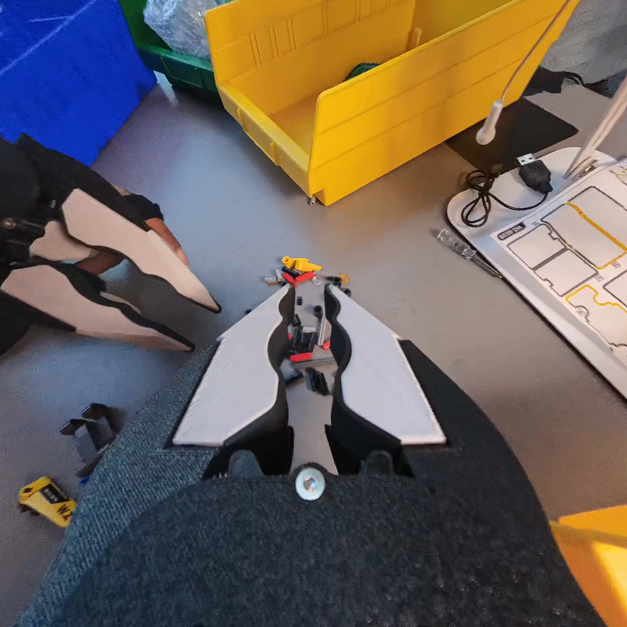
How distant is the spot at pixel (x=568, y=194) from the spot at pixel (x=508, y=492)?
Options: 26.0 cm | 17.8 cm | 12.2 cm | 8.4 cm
26.0 cm
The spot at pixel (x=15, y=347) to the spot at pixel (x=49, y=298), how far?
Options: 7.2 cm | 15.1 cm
15.1 cm
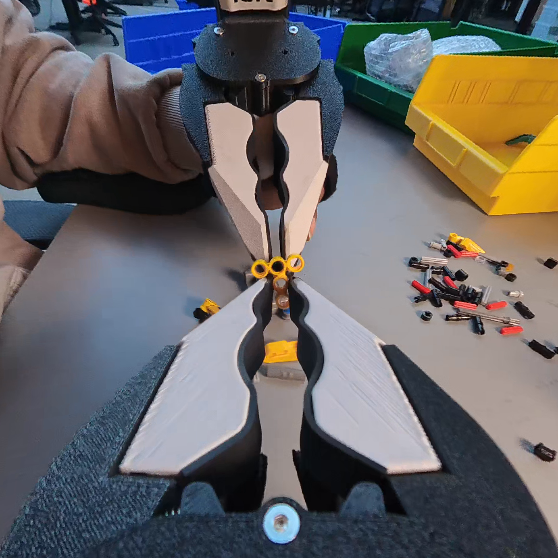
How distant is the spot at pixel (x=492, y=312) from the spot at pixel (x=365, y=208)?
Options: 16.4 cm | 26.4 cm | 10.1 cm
16.4 cm
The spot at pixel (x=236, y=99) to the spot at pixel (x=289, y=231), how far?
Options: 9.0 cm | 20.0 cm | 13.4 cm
9.0 cm
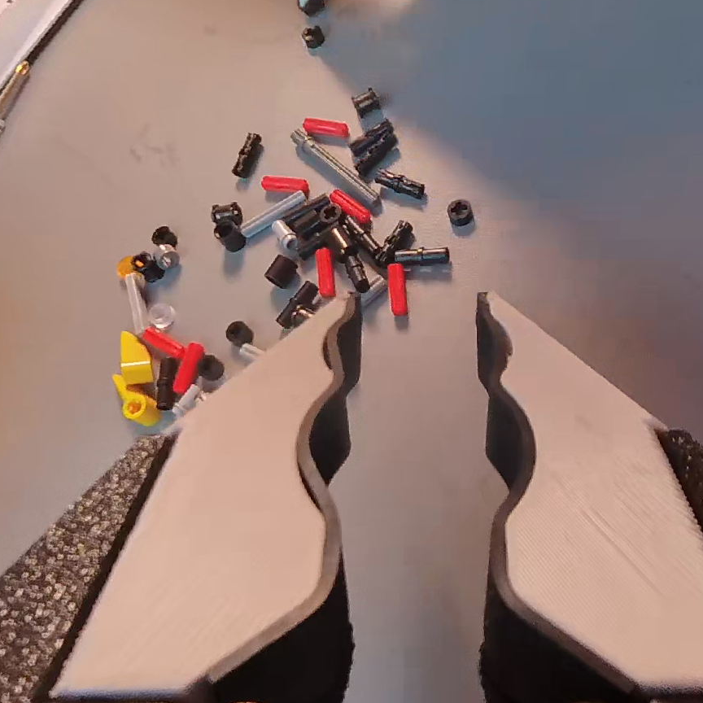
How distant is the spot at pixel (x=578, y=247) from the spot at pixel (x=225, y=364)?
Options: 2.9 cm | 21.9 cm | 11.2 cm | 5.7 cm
11.2 cm
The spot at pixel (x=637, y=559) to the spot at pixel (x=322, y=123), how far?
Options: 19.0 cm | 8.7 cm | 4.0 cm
19.0 cm
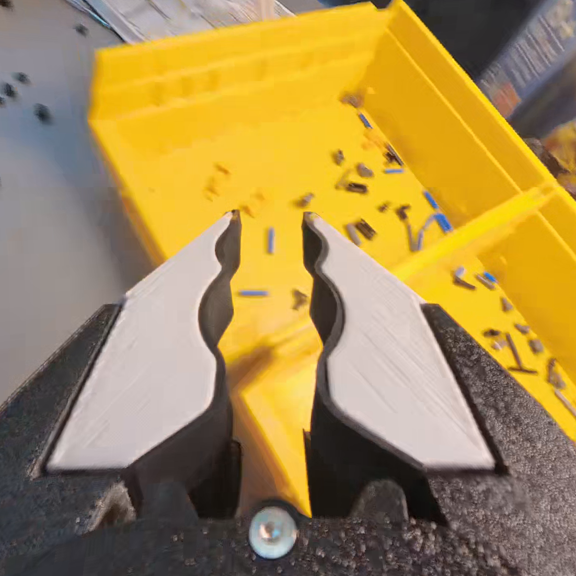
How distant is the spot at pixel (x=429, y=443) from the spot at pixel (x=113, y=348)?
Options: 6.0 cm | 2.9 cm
6.0 cm
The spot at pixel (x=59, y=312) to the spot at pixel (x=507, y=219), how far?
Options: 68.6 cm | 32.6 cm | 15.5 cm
32.6 cm
